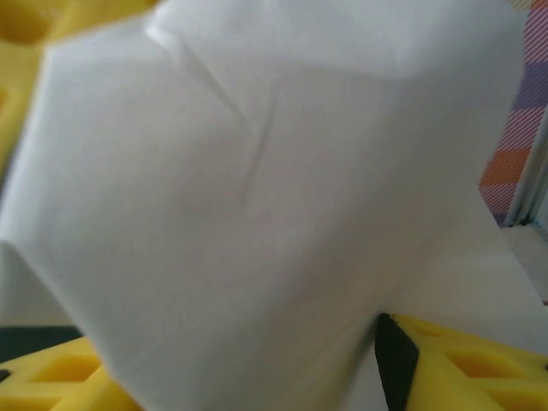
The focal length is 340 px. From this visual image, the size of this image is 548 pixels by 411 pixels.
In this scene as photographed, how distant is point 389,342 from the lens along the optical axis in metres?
0.084

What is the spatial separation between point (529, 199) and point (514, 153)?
12.7cm

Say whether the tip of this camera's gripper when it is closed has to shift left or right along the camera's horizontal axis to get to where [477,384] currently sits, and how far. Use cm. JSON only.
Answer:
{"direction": "right", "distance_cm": 3.4}

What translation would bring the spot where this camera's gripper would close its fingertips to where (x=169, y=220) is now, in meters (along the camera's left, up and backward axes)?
(0.015, 0.033, 0.049)

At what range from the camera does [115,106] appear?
3.9cm

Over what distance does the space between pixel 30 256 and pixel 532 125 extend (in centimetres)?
86.1

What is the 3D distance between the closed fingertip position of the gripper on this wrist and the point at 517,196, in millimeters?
887

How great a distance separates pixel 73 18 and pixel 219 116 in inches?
0.93

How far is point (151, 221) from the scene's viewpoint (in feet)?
0.139

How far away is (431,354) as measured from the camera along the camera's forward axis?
67 mm

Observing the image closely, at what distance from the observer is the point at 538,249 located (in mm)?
686

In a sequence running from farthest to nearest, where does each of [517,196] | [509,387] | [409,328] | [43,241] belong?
[517,196] → [409,328] → [509,387] → [43,241]

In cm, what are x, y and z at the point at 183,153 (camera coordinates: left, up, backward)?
(1.1, 0.7, -4.2)

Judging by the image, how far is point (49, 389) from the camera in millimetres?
58

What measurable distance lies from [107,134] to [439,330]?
0.260ft

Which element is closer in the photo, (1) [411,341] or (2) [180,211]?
(2) [180,211]

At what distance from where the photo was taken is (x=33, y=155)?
35 mm

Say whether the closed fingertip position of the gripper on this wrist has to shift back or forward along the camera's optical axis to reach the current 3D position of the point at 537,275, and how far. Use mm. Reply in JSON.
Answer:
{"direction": "forward", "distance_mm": 542}

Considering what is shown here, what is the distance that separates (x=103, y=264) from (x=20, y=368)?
0.043 meters

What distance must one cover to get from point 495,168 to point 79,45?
0.863m

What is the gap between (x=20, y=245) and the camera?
0.035 metres

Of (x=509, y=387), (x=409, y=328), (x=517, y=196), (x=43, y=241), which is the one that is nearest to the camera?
(x=43, y=241)

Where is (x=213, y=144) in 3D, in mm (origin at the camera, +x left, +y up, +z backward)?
(7, 8, -44)

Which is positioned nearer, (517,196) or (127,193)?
(127,193)

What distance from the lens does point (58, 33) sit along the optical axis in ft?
0.143

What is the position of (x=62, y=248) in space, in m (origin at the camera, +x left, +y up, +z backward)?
(0.023, -0.005, -0.037)

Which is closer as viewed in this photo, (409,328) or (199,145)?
(199,145)
